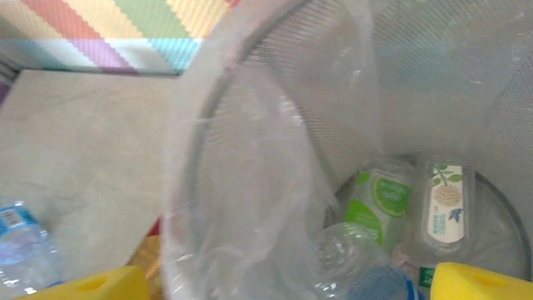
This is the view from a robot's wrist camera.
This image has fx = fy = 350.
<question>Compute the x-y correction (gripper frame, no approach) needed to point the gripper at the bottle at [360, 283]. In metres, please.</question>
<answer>Right by 0.064 m / down by 0.164 m</answer>
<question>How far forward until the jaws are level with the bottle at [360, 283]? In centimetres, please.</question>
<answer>15.4 cm</answer>
